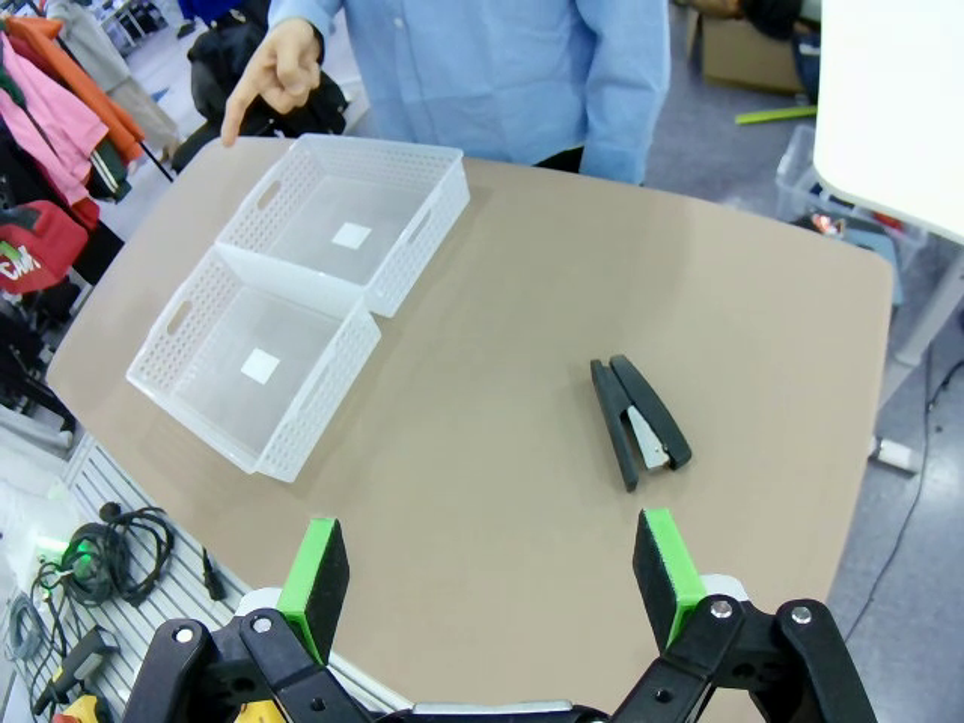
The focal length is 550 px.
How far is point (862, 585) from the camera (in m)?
1.063
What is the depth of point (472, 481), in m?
0.500
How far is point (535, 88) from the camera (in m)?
0.621
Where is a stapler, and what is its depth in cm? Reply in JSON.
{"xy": [640, 422], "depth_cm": 45.7}
